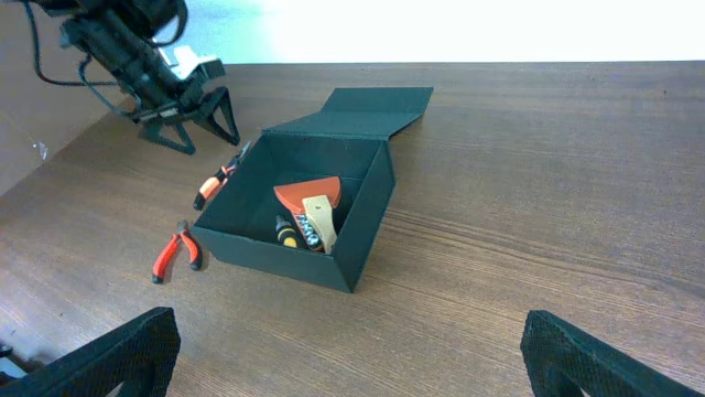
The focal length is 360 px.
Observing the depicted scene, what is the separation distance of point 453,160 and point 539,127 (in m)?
0.136

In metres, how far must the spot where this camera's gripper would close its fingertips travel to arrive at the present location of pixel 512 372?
0.298

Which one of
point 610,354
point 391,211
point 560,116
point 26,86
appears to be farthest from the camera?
point 26,86

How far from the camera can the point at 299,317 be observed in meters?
0.410

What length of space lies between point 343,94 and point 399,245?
0.389 m

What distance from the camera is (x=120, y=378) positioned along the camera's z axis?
0.239 ft

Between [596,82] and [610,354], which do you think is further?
[596,82]

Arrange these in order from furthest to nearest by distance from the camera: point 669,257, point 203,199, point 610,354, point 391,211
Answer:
point 203,199
point 391,211
point 669,257
point 610,354

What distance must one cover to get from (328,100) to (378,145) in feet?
0.931

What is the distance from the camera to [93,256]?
57.1cm

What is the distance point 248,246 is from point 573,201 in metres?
0.388

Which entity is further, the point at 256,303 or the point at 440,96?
the point at 440,96

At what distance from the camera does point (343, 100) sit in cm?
70.0

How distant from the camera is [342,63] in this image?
0.808m

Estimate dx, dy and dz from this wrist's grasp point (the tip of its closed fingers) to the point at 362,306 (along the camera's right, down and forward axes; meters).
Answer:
(0.015, 0.087, 0.305)

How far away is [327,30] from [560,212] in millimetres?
598

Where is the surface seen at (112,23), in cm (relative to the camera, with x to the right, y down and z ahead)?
(-26.0, -19.1, 38.9)

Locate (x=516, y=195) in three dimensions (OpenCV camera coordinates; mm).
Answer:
(211, -2, 450)

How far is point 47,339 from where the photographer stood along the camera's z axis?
0.479 m

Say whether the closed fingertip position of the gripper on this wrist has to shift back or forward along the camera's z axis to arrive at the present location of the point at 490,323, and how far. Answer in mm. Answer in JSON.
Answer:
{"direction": "forward", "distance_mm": 259}

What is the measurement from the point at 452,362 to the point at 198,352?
282 mm

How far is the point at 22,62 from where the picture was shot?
2.582 feet

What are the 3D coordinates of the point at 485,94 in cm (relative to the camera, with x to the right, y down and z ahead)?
(23.1, -17.4, 60.4)

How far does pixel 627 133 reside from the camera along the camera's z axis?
0.472 metres

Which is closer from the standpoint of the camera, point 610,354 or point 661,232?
point 610,354

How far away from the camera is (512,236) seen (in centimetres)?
41.3

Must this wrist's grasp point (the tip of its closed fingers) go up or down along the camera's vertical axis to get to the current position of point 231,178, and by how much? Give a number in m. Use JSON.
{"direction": "up", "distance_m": 0.061}
